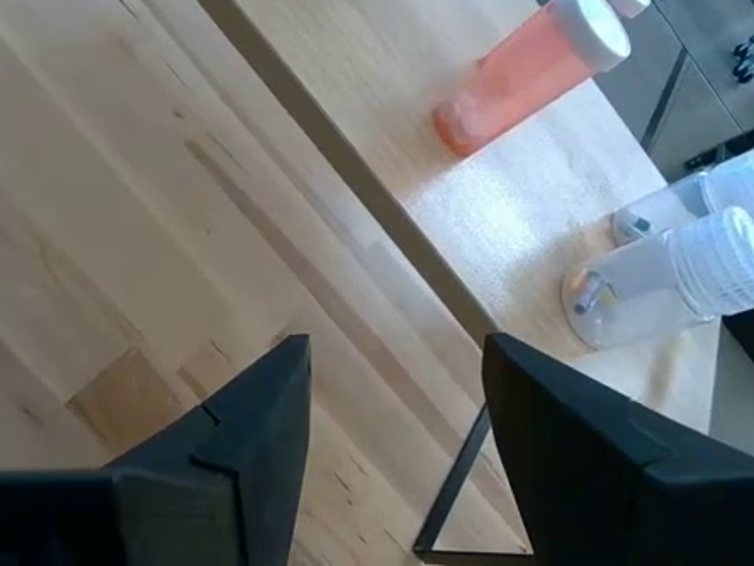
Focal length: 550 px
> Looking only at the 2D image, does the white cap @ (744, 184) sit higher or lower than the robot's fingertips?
higher
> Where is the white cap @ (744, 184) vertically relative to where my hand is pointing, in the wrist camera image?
up 0.9 cm
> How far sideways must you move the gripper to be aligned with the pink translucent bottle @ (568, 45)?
right 5.3 cm
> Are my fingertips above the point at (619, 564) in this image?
yes
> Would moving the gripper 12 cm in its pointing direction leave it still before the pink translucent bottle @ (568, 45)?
no
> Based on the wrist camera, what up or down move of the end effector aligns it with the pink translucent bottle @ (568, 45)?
up 5.9 cm
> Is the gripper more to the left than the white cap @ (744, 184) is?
yes
